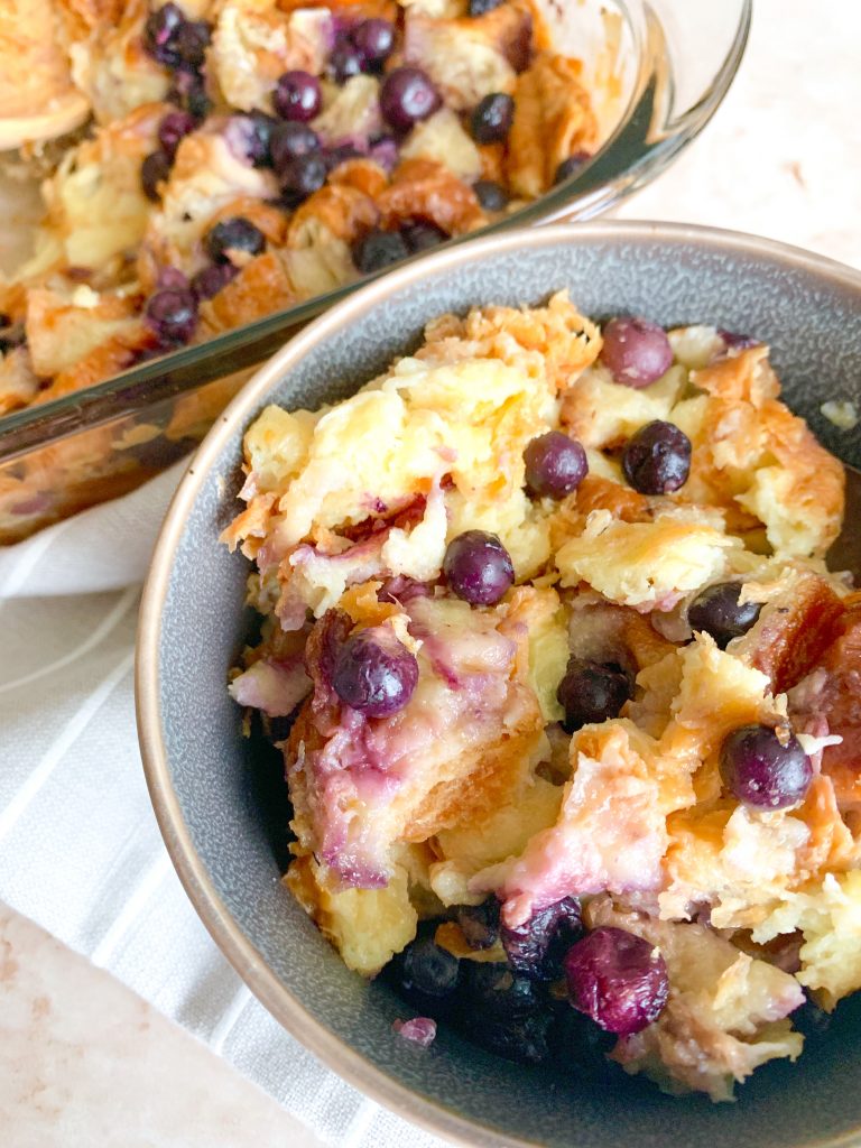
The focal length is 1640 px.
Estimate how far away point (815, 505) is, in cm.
26.0
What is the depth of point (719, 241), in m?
0.264
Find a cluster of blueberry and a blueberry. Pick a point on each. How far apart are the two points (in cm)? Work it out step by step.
Cluster of blueberry: at (537, 984), depth ≈ 23.5 cm
Blueberry: at (617, 981), depth ≈ 22.4 cm
Difference in the image plane ≈ 1.1 cm
Depth difference = 23.5 − 22.4 = 1.1 cm
Straight-line distance = √(difference in the image plane² + depth difference²) = √(1.1² + 1.1²) = 1.6 cm
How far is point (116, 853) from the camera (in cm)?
28.5
